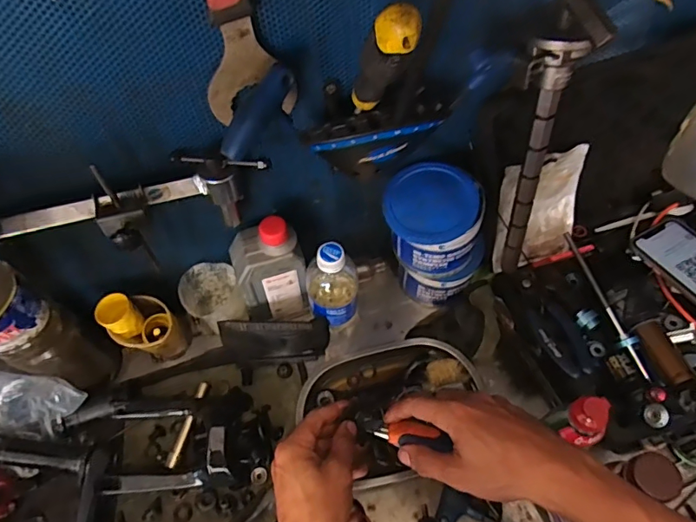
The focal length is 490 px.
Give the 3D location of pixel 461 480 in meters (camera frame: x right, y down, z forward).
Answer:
(0.093, 0.180, 0.399)

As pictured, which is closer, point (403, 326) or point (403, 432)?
point (403, 432)

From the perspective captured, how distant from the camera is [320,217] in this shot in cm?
59.0

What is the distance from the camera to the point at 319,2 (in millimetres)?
386

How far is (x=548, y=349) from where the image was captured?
569mm

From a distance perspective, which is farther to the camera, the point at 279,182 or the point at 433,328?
the point at 433,328

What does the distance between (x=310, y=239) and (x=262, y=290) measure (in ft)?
0.286

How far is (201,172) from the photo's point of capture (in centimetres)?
46.0

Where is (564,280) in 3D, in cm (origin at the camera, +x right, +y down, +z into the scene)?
(28.0, 2.5, 63.0)

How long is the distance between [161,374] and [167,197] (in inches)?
10.27

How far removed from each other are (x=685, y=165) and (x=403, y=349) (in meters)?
0.434

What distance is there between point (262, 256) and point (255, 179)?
8.4 centimetres

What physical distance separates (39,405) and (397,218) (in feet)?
1.495

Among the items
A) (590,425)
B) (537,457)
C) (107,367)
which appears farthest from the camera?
(107,367)

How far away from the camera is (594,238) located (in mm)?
620

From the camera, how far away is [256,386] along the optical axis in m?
0.610

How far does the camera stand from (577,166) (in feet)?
1.867

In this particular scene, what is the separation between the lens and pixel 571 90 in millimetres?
506

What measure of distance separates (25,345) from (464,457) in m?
0.425

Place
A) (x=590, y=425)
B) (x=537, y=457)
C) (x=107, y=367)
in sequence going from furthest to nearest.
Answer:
(x=107, y=367), (x=590, y=425), (x=537, y=457)

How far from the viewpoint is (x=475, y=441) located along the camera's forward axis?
0.389m

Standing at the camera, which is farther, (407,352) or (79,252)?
(407,352)

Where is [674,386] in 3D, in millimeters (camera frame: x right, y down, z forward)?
(341, 131, 506)
